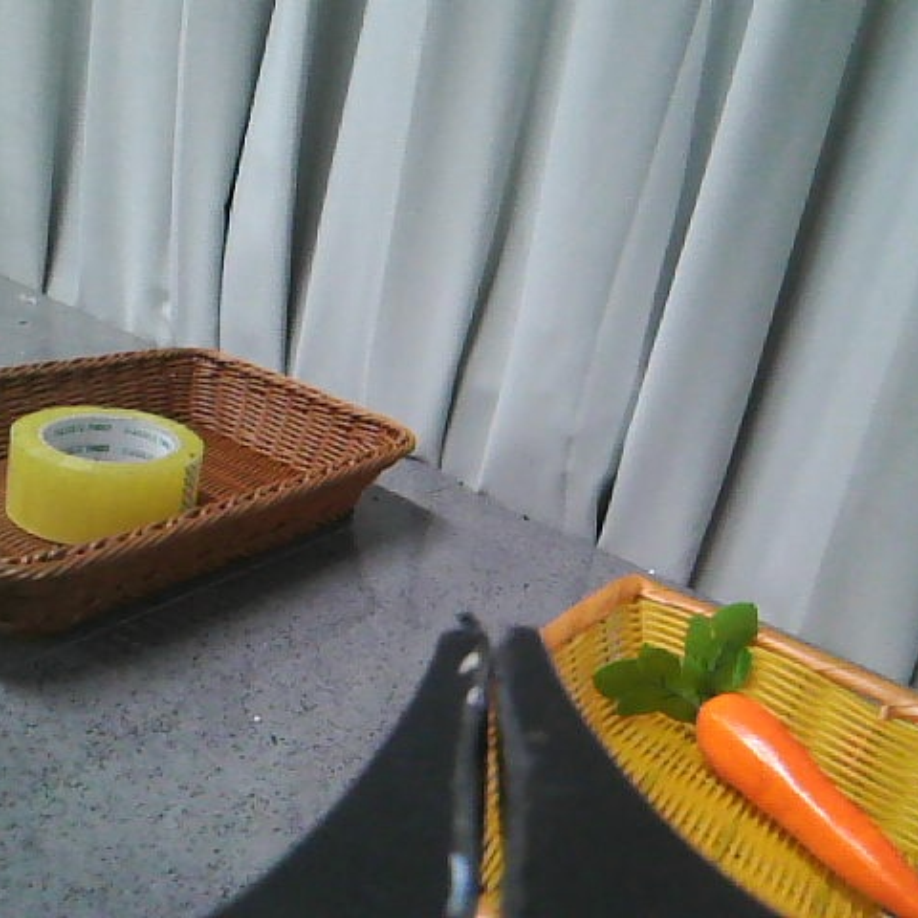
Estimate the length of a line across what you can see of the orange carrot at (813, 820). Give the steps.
Real size ≈ 3.0 cm
Edge pixels: (796, 838), (842, 792)
Apparent size = √((842 - 796)² + (838 - 792)²) = 65 px
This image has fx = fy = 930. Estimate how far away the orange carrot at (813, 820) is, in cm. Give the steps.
Distance from the camera = focal length · real size / apparent size = 930 · 3.0 / 65 = 42.9 cm
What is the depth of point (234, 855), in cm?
38.3
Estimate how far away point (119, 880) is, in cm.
35.9
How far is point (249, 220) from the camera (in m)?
0.85
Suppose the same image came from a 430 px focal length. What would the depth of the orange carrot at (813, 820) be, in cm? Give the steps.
Distance from the camera = focal length · real size / apparent size = 430 · 3.0 / 65 = 19.8 cm
